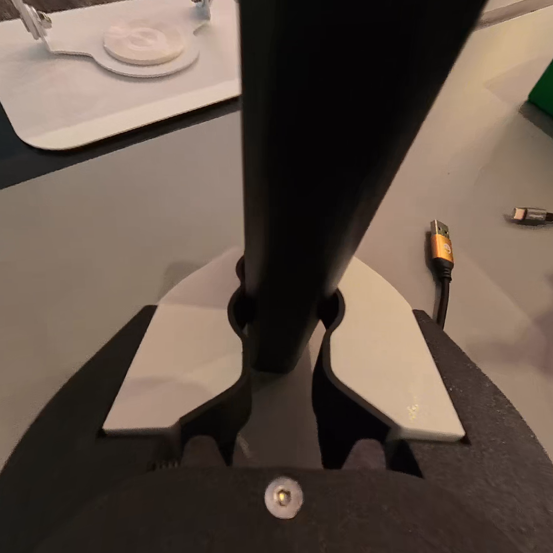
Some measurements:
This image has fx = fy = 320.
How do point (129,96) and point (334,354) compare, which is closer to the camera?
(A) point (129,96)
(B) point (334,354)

(B)

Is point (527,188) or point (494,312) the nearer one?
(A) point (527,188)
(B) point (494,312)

(B)

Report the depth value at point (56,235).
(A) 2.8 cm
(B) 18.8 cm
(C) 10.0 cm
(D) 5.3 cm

(B)

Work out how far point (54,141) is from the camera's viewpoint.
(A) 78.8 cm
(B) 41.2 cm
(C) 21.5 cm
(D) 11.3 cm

(C)

